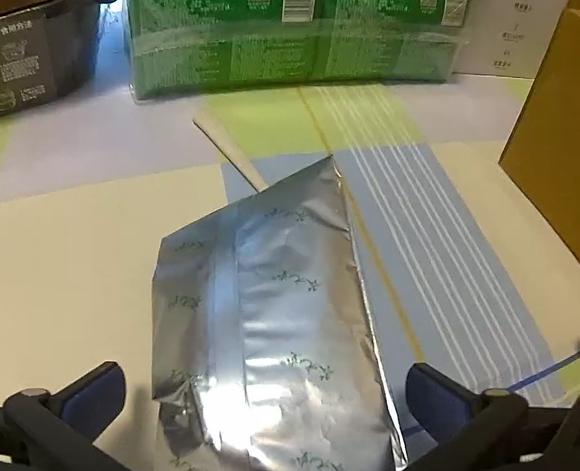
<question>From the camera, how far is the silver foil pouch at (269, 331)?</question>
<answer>0.13 meters</answer>
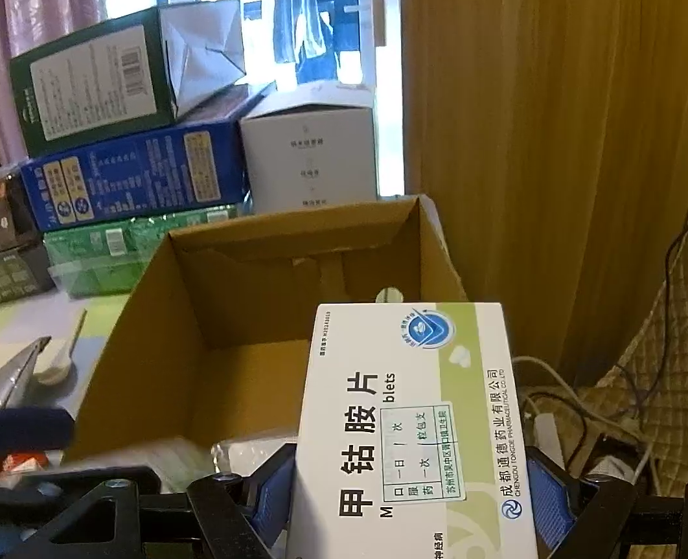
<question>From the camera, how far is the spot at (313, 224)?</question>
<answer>0.38 meters</answer>
